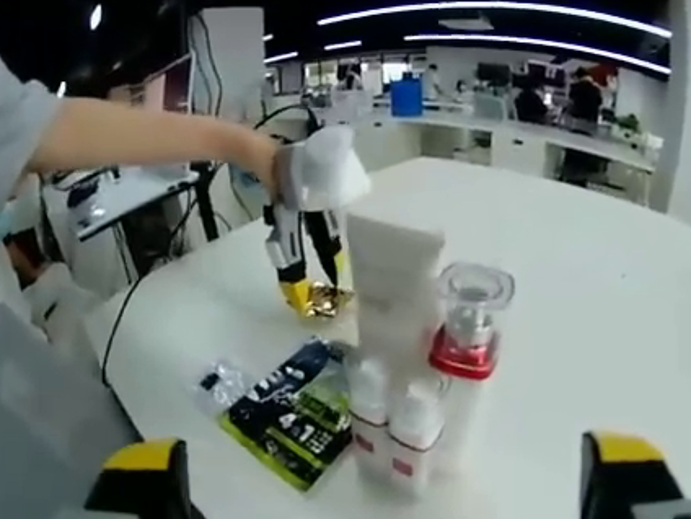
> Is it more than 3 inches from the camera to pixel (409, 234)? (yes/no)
yes
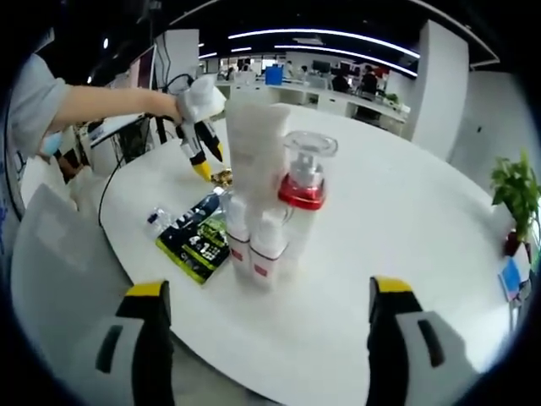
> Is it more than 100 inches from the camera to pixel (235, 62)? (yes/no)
yes
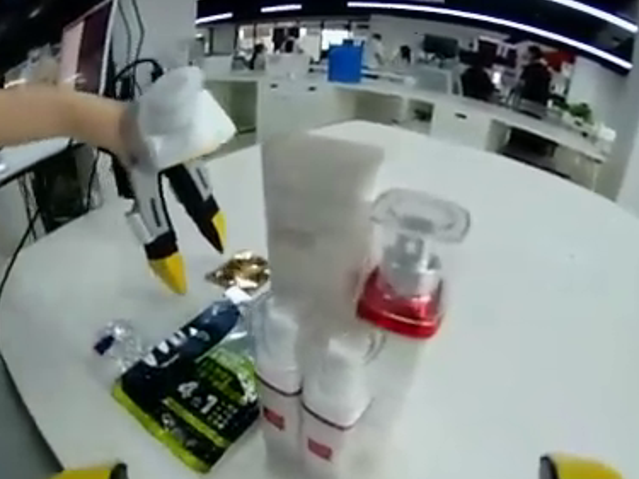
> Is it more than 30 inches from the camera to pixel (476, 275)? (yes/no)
no
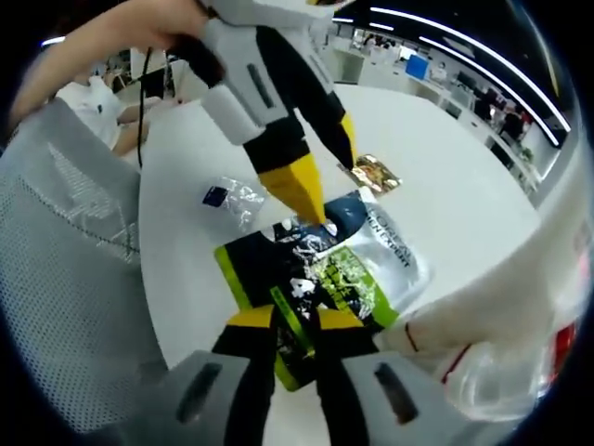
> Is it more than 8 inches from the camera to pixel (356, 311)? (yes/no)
no
